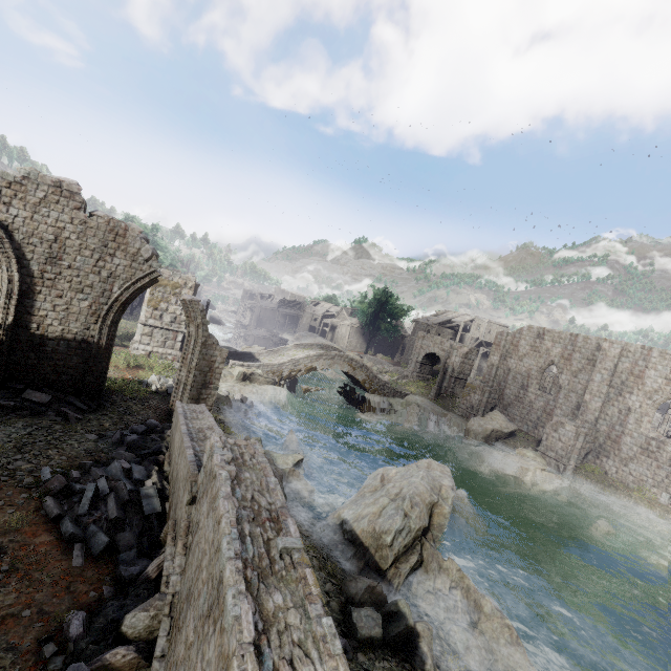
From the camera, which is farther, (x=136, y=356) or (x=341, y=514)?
(x=136, y=356)

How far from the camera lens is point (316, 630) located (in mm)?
2807

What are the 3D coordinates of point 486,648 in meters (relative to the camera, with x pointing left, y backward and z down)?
(-3.83, -8.49, 7.92)

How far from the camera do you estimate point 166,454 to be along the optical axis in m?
9.75

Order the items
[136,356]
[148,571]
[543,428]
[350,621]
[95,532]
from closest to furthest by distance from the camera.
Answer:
[148,571] → [95,532] → [350,621] → [136,356] → [543,428]

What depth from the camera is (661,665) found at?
11.3 meters

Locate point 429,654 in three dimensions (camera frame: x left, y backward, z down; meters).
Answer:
(-2.04, -7.30, 6.95)

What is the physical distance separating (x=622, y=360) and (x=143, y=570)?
31771 millimetres

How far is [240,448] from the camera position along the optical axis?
18.8ft

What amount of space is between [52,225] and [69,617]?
37.5 feet

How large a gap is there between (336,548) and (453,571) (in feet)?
11.9

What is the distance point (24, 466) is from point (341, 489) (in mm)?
12890

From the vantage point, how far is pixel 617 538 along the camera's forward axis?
18.3 metres

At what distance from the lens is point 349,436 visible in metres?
25.5

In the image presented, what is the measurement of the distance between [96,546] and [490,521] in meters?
16.3

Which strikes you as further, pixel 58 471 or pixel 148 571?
pixel 58 471

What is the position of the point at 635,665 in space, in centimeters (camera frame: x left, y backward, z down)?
(-993, -1109, 1090)

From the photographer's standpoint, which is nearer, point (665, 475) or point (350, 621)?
point (350, 621)

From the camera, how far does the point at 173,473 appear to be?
27.4ft

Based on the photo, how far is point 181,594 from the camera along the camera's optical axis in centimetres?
443

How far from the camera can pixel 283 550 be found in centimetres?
354

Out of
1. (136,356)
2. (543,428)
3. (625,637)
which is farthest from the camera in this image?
(543,428)

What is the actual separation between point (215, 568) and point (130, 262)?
12.2 meters
